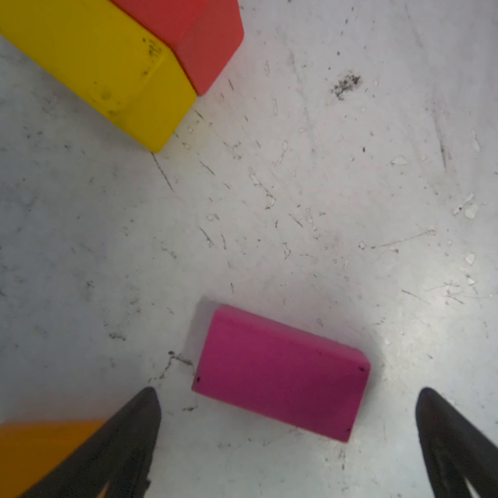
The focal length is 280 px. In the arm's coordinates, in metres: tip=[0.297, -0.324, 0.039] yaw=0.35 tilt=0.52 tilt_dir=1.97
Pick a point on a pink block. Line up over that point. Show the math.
Pink block: pixel (271, 369)
Spot straight below the gripper: (288, 396)
Gap right in the picture ≈ -0.006 m
Gap up in the picture ≈ 0.010 m
Picture right, in the arm's axes = (cos(yaw), sin(yaw)) = (cos(0.35), sin(0.35)) = (0.939, 0.343)
Picture up, in the arm's axes = (-sin(yaw), cos(yaw)) = (-0.343, 0.939)
Move = gap right * picture right + gap up * picture up = -0.006 * (0.939, 0.343) + 0.010 * (-0.343, 0.939) = (-0.009, 0.007) m
New position = tip + move = (0.297, -0.324) + (-0.009, 0.007) = (0.288, -0.317) m
Length of the move = sqrt((-0.009)^2 + 0.007^2) = 0.011 m
Lined up before moving (within 0.02 m)? 0.011 < 0.02, so yes
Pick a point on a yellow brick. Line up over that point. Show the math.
Yellow brick: pixel (83, 40)
Spot straight below the gripper: (288, 396)
Gap right in the picture ≈ -0.062 m
Gap up in the picture ≈ 0.110 m
Picture right, in the arm's axes = (cos(yaw), sin(yaw)) = (cos(0.35), sin(0.35)) = (0.939, 0.343)
Picture up, in the arm's axes = (-sin(yaw), cos(yaw)) = (-0.343, 0.939)
Move = gap right * picture right + gap up * picture up = -0.062 * (0.939, 0.343) + 0.110 * (-0.343, 0.939) = (-0.096, 0.082) m
New position = tip + move = (0.297, -0.324) + (-0.096, 0.082) = (0.201, -0.242) m
Length of the move = sqrt((-0.096)^2 + 0.082^2) = 0.126 m
Lined up before moving (within 0.02 m)? 0.126 >= 0.02, so no
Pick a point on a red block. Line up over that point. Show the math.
Red block: pixel (199, 26)
Spot straight below the gripper: (288, 396)
Gap right in the picture ≈ -0.027 m
Gap up in the picture ≈ 0.118 m
Picture right, in the arm's axes = (cos(yaw), sin(yaw)) = (cos(0.35), sin(0.35)) = (0.939, 0.343)
Picture up, in the arm's axes = (-sin(yaw), cos(yaw)) = (-0.343, 0.939)
Move = gap right * picture right + gap up * picture up = -0.027 * (0.939, 0.343) + 0.118 * (-0.343, 0.939) = (-0.066, 0.102) m
New position = tip + move = (0.297, -0.324) + (-0.066, 0.102) = (0.231, -0.222) m
Length of the move = sqrt((-0.066)^2 + 0.102^2) = 0.121 m
Lined up before moving (within 0.02 m)? 0.121 >= 0.02, so no
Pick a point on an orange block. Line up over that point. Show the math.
Orange block: pixel (20, 450)
Spot straight below the gripper: (288, 396)
Gap right in the picture ≈ -0.097 m
Gap up in the picture ≈ -0.017 m
Picture right, in the arm's axes = (cos(yaw), sin(yaw)) = (cos(0.35), sin(0.35)) = (0.939, 0.343)
Picture up, in the arm's axes = (-sin(yaw), cos(yaw)) = (-0.343, 0.939)
Move = gap right * picture right + gap up * picture up = -0.097 * (0.939, 0.343) + (-0.017) * (-0.343, 0.939) = (-0.085, -0.049) m
New position = tip + move = (0.297, -0.324) + (-0.085, -0.049) = (0.212, -0.373) m
Length of the move = sqrt((-0.085)^2 + (-0.049)^2) = 0.098 m
Lined up before moving (within 0.02 m)? 0.098 >= 0.02, so no
